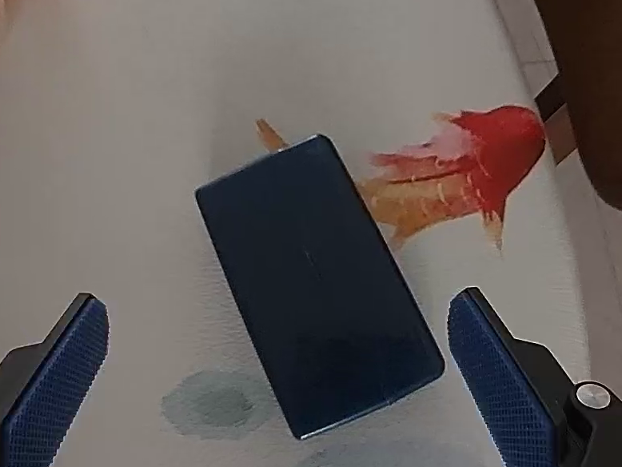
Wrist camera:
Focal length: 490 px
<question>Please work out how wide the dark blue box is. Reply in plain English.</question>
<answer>From the image, the width of the dark blue box is estimated at 2.0 in.</answer>
